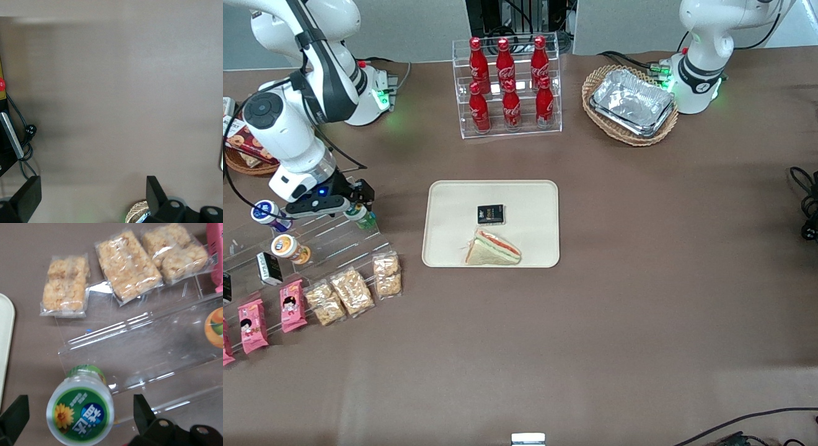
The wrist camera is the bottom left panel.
I want to know how far the white-rimmed green gum bottle located at [81, 411] is from the camera. [centimetres] 14.1
